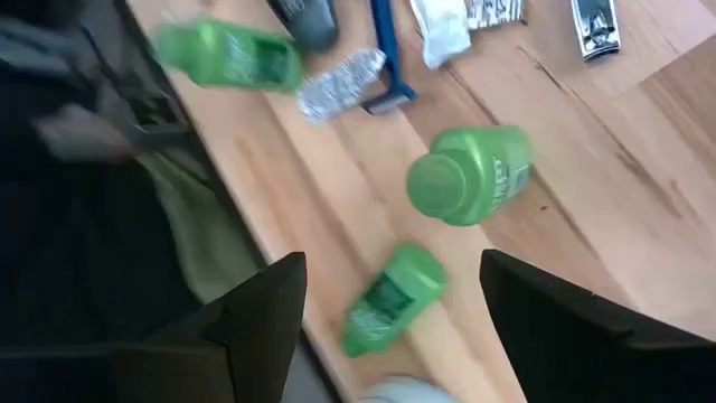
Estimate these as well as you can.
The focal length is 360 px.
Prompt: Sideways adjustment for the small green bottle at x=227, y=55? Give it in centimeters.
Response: 9.0 cm to the left

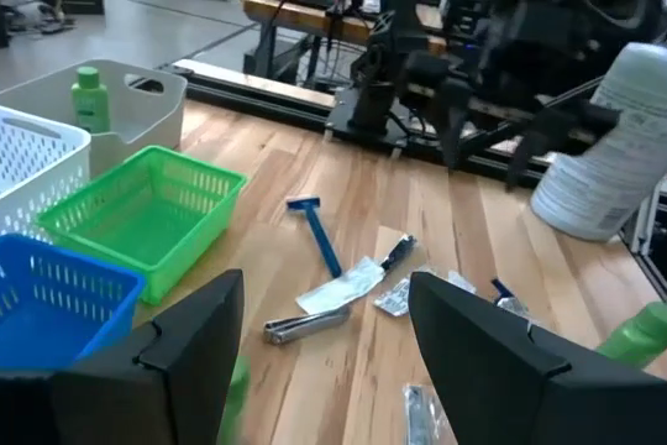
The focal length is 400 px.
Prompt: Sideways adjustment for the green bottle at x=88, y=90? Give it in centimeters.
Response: 24.1 cm to the left

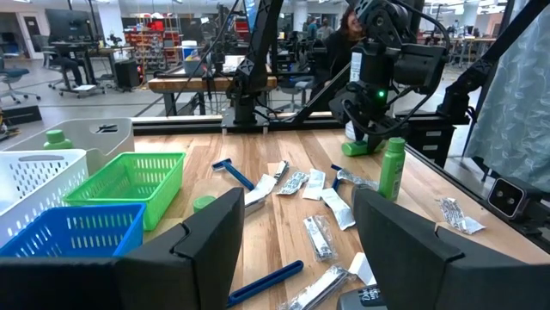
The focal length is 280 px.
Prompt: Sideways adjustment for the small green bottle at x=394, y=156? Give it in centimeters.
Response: 15.7 cm to the right

